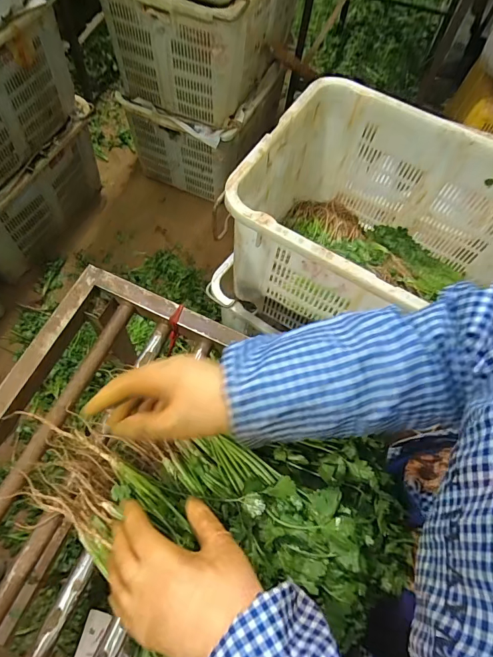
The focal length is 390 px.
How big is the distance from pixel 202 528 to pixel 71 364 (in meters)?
1.08

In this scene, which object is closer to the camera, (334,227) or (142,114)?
(334,227)

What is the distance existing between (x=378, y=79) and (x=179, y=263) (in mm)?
1448

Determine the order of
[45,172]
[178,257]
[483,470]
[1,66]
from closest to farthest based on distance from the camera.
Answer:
1. [483,470]
2. [1,66]
3. [45,172]
4. [178,257]

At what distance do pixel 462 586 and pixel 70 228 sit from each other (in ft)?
5.40

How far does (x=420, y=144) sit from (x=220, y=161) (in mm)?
736

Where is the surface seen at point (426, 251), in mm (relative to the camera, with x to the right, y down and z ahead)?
(489, -210, 1095)

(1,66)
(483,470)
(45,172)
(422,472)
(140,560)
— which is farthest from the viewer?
(45,172)

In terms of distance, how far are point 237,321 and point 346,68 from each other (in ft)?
5.68

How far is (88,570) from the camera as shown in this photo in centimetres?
39.5

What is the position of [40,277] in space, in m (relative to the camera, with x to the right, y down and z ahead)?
(-0.780, -0.192, 1.428)

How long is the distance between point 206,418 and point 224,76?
116.7cm

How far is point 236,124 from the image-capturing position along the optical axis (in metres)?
1.32

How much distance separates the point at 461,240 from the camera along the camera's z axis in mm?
1052

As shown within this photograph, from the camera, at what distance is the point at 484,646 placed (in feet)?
0.65

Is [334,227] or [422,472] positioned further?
[334,227]

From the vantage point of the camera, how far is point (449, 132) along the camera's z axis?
864mm

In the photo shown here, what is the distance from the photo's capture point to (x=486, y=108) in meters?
1.35

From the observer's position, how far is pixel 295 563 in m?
0.35

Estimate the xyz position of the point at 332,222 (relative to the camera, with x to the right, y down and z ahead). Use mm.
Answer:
(229, -284, 1066)

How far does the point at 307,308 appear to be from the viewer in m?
0.86

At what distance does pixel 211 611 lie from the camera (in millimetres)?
274

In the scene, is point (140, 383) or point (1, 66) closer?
point (140, 383)
